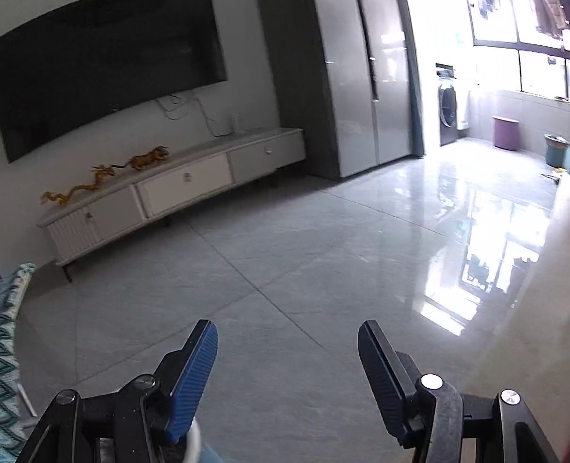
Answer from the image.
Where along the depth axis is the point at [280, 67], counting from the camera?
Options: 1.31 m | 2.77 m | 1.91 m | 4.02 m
1.91 m
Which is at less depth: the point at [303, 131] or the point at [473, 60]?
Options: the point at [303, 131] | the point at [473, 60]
the point at [303, 131]
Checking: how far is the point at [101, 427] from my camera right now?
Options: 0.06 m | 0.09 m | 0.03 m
0.06 m
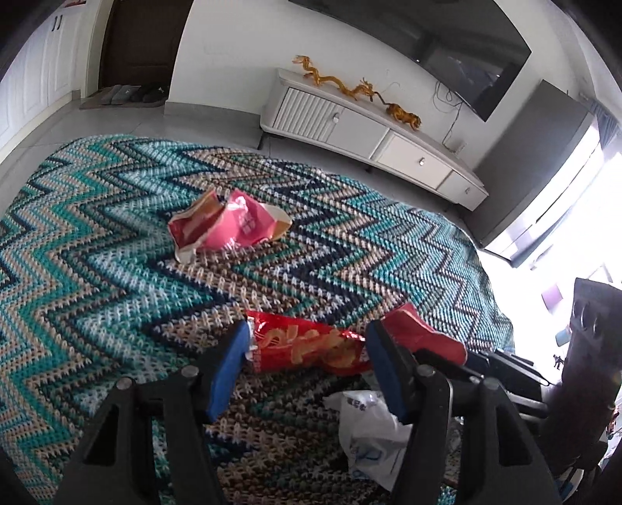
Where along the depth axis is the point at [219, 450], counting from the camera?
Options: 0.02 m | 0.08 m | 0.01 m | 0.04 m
0.08 m
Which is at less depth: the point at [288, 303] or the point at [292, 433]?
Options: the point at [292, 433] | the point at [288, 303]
the point at [292, 433]
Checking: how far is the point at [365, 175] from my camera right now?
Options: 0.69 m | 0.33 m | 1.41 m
1.41 m
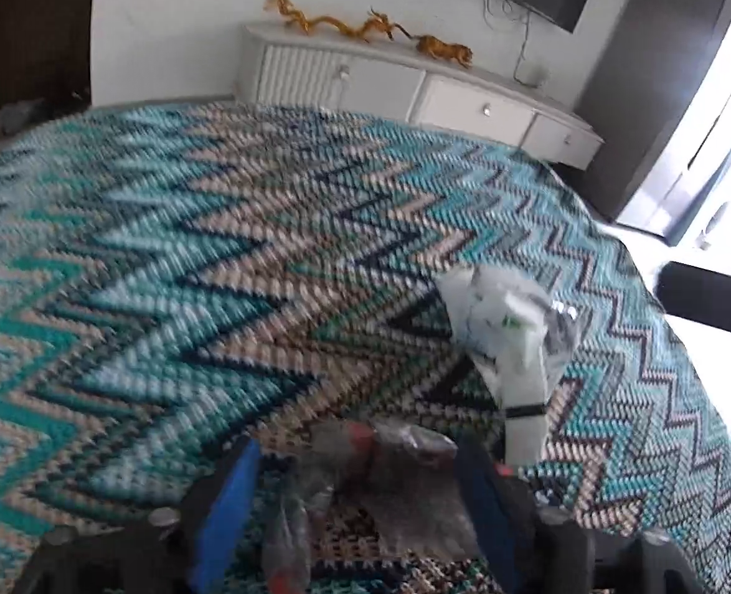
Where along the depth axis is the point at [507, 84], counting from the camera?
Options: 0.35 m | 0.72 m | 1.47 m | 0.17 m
1.47 m
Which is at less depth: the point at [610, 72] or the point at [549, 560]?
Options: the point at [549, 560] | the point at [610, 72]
the point at [549, 560]
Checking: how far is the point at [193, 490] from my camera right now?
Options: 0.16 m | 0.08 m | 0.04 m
0.08 m
